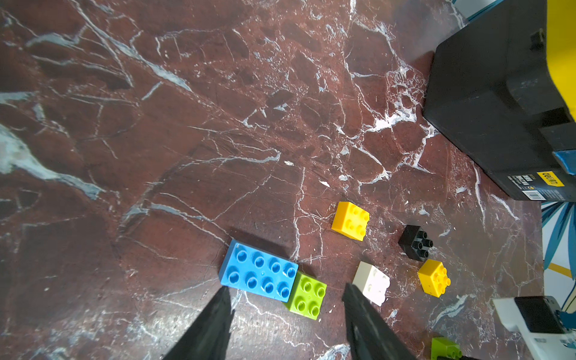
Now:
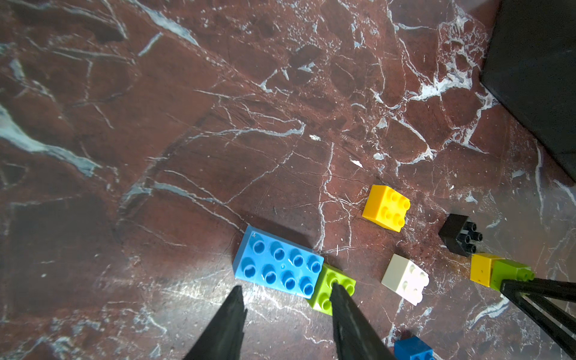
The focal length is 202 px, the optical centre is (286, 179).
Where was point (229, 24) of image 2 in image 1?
[217, 75]
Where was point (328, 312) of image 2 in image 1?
[305, 314]
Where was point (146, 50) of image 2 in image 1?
[148, 96]
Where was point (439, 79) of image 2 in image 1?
[389, 115]
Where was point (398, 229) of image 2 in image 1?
[361, 239]
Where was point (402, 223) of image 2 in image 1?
[363, 232]
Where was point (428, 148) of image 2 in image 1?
[384, 170]
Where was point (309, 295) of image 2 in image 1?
[286, 298]
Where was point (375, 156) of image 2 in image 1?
[340, 177]
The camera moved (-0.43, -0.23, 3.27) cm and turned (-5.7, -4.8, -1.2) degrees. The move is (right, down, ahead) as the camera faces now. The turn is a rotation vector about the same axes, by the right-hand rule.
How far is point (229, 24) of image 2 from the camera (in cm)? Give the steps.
Match in image 1: (217, 75)
Lens distortion: small, but non-square pixels can throw off triangulation
Depth by eye ≈ 15.3 cm
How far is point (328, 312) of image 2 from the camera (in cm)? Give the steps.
Match in image 1: (305, 314)
Lens distortion: small, but non-square pixels can throw off triangulation
Depth by eye ≈ 16.2 cm
